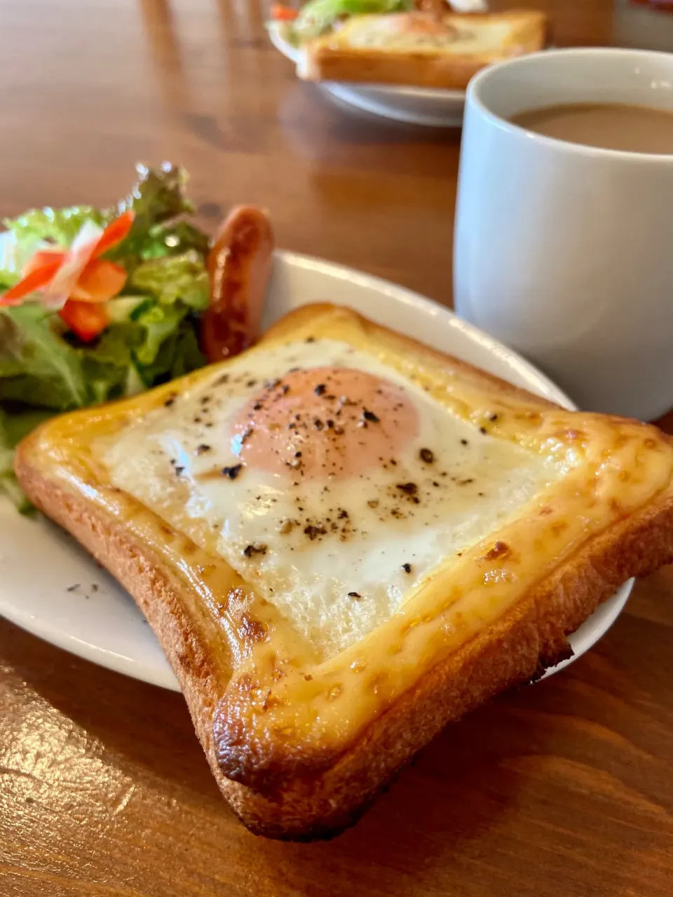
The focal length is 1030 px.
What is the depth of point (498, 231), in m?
0.338
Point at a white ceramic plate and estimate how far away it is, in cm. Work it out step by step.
Pixel: (390, 97)
Opposite edges: (269, 36), (461, 122)
Size in the image = √((461 - 269)² + (122 - 36)²) = 210 px
Real size ≈ 10.5 cm
Depth = focal length × real size / size in the image = 1030 × 10.5 / 210 = 51.5 cm
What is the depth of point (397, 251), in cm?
44.1
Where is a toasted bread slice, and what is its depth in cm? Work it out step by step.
Pixel: (420, 48)
Opposite edges: (297, 62), (545, 33)
Size in the image = √((545 - 297)² + (62 - 33)²) = 250 px
Real size ≈ 13.0 cm
Depth = focal length × real size / size in the image = 1030 × 13.0 / 250 = 53.6 cm
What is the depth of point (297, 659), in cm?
27.5
